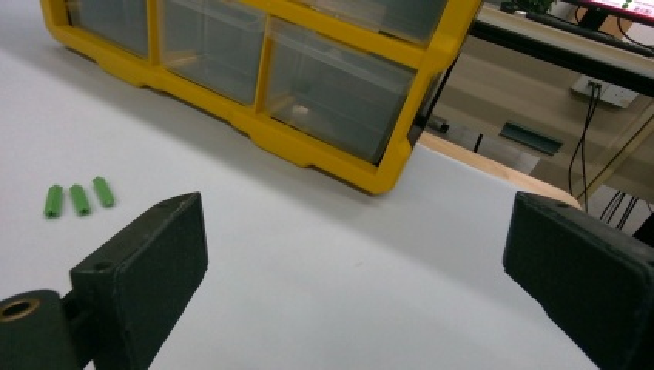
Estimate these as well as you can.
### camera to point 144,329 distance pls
About 2.5 inches

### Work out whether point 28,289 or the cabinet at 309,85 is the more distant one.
The cabinet at 309,85

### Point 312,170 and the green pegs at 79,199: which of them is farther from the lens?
Point 312,170

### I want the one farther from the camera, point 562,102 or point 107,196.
Point 562,102

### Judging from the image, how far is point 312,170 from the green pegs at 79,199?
About 6.5 inches

